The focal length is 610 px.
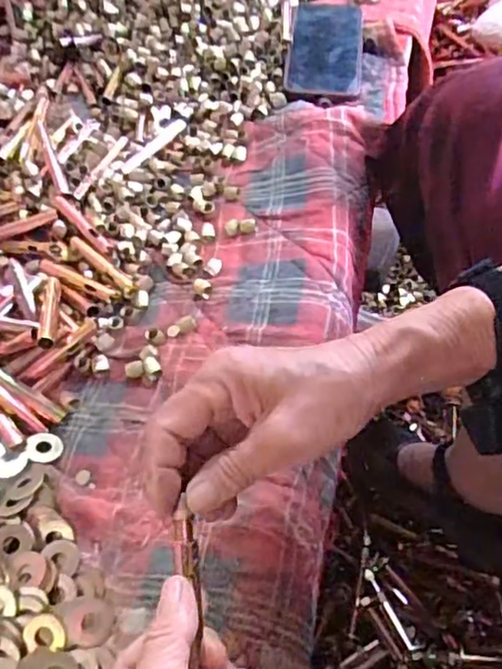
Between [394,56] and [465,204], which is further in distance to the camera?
[394,56]

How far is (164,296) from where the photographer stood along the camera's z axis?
49.6cm

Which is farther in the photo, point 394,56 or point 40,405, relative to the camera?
point 394,56

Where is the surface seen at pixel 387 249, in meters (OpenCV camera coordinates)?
(0.145, -0.090, 0.632)

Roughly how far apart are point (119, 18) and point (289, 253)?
38.5 centimetres

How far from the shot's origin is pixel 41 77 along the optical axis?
70.6 centimetres

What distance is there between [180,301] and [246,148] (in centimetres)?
17.1

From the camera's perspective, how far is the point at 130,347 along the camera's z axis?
47.1 cm

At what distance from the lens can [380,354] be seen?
30.2 centimetres

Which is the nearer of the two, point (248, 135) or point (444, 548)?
point (248, 135)

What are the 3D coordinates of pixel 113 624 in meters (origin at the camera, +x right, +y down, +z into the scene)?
(-0.076, 0.165, 0.356)

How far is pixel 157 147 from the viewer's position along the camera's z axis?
1.944 feet

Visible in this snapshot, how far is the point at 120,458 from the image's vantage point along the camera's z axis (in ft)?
1.389

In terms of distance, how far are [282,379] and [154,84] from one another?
0.449 metres

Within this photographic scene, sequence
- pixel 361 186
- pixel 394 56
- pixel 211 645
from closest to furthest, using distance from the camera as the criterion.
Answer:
pixel 211 645, pixel 361 186, pixel 394 56

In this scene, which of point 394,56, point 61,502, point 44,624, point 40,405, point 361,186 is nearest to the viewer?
point 44,624

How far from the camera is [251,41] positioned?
62.5cm

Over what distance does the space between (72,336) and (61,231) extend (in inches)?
5.14

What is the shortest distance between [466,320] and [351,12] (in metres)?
0.488

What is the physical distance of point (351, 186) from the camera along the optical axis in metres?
0.519

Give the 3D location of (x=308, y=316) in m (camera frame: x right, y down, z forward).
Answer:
(0.044, -0.014, 0.452)

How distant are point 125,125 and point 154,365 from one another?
280 millimetres

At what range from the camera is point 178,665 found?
25.0 centimetres
